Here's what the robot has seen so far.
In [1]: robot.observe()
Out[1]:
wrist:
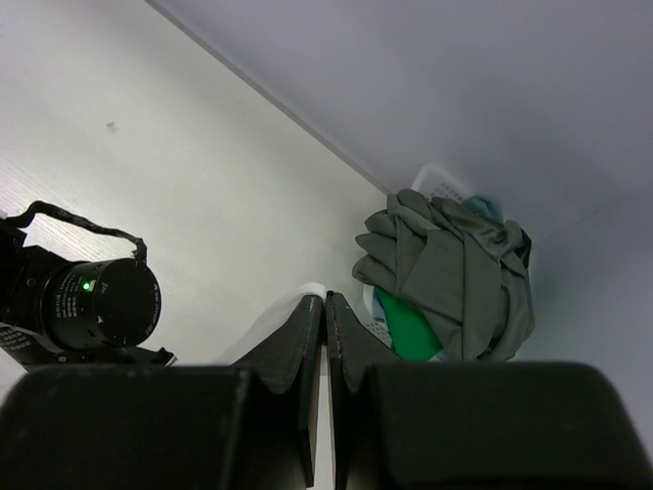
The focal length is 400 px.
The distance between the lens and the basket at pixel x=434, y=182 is 71.9 centimetres.
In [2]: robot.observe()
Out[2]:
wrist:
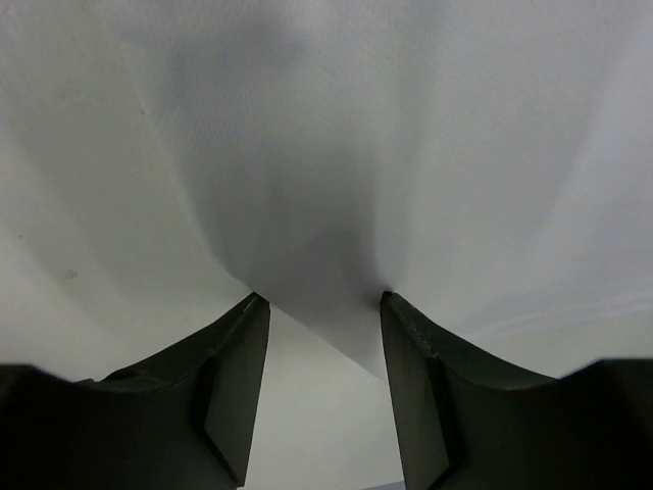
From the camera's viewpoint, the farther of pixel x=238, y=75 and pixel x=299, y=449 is pixel x=299, y=449.
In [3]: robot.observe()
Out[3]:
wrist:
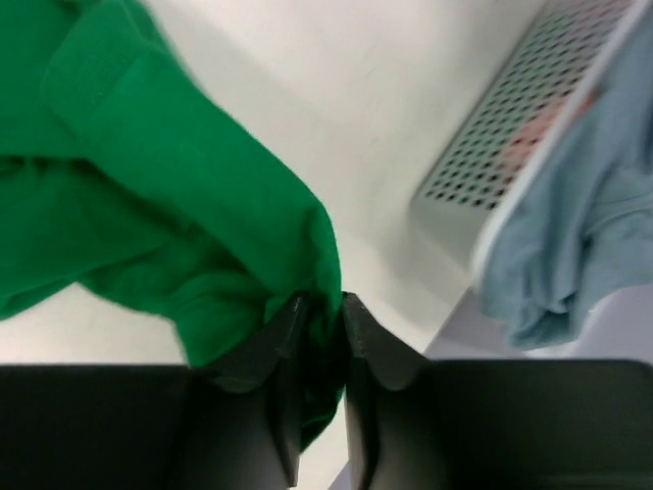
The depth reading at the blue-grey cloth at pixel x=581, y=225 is 26.5 centimetres.
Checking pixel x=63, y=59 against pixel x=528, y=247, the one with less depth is pixel x=63, y=59.
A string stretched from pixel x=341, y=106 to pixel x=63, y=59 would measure 17.4 centimetres.
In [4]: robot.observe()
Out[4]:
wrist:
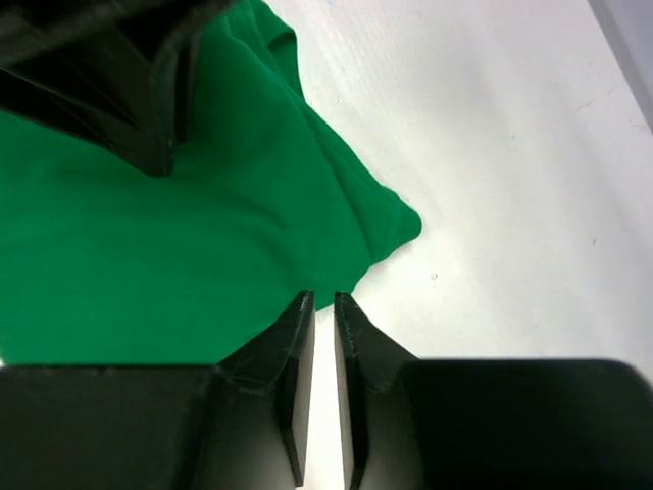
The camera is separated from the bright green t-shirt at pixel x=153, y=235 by 19.1 centimetres.
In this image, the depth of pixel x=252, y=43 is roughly 22.1 centimetres.
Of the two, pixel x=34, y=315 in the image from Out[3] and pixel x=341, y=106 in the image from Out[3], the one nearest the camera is pixel x=34, y=315 in the image from Out[3].
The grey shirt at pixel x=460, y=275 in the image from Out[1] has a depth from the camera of 49.5 centimetres.
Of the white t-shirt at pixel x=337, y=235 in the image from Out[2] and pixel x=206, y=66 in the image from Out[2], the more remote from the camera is the white t-shirt at pixel x=337, y=235 in the image from Out[2].
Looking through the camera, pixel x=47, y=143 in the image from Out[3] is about 17.3 centimetres away.
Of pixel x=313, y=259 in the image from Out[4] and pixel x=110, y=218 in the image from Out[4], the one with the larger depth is pixel x=313, y=259 in the image from Out[4].
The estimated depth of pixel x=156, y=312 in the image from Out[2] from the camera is 14.5 centimetres.
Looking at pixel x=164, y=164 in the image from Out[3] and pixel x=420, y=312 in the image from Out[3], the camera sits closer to pixel x=164, y=164 in the image from Out[3].
